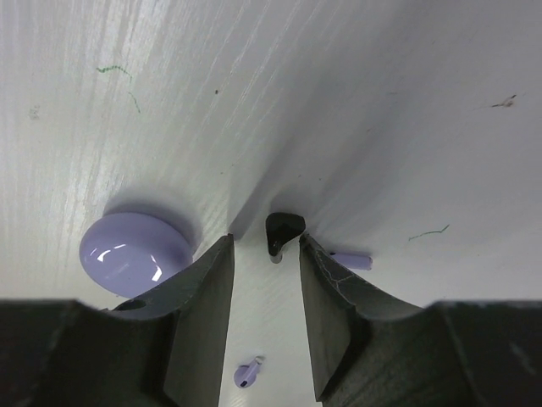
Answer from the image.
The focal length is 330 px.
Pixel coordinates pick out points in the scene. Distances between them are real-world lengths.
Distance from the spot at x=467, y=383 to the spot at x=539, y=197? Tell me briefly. 128 mm
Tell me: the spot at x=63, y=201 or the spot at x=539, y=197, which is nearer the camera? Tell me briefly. Looks like the spot at x=539, y=197.
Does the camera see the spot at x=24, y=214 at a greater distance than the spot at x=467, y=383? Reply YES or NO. YES
